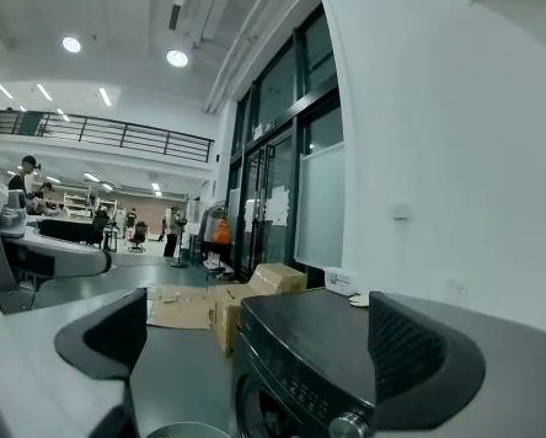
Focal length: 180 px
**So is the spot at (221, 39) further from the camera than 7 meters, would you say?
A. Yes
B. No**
B

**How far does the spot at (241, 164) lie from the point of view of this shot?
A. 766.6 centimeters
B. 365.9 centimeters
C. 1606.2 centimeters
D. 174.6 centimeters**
B

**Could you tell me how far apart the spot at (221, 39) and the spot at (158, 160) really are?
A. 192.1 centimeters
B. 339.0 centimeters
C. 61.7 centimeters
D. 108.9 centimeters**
B

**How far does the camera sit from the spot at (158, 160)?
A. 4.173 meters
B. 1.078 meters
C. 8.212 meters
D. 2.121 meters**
A

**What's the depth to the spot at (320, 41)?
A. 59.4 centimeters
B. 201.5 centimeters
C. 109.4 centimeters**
B

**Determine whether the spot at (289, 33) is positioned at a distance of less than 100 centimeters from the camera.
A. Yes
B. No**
B

